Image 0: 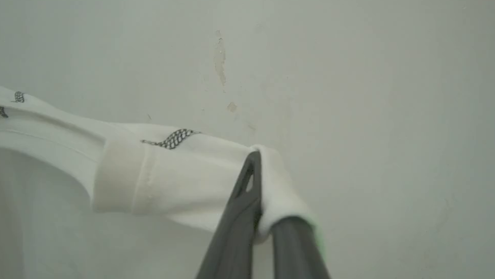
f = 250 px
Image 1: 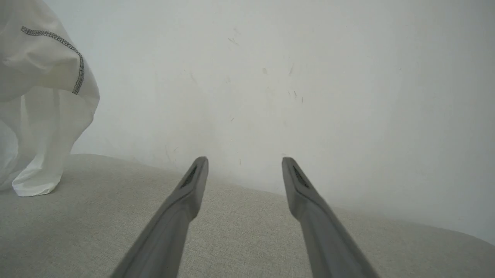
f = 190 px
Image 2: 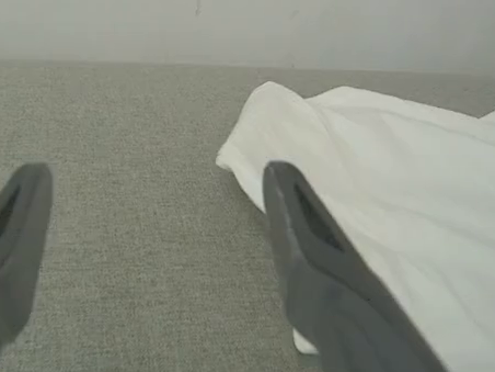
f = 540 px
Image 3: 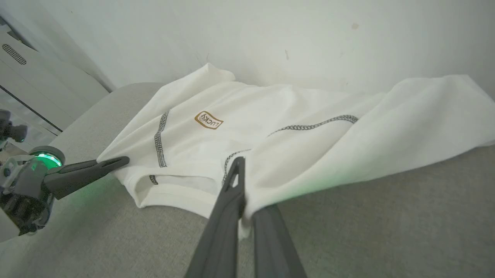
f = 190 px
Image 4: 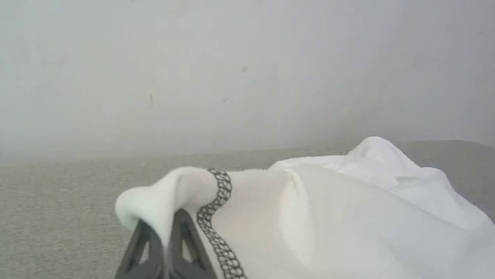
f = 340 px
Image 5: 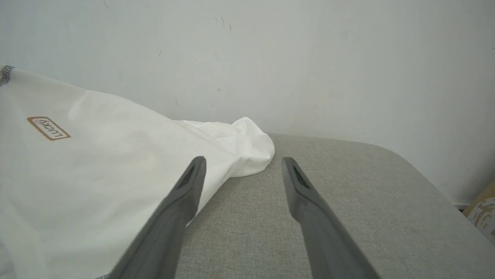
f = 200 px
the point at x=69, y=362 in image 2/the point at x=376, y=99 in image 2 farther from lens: The point at x=376, y=99 in image 2
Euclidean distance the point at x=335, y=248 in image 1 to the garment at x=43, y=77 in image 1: 344 mm
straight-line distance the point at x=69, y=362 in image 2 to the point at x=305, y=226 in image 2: 135 mm
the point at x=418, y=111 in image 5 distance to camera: 540 mm
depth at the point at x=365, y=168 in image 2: 318 mm
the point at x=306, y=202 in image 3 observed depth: 176 mm
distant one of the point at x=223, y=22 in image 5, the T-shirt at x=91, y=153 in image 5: The point at x=223, y=22 in image 5
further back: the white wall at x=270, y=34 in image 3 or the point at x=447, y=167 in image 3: The white wall at x=270, y=34 in image 3
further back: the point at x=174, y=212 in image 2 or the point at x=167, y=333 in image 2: The point at x=174, y=212 in image 2
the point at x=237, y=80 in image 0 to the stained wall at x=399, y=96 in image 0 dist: 265 mm
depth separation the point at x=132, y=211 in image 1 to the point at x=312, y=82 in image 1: 118 mm
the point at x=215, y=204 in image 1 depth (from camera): 364 mm
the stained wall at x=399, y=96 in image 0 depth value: 366 mm
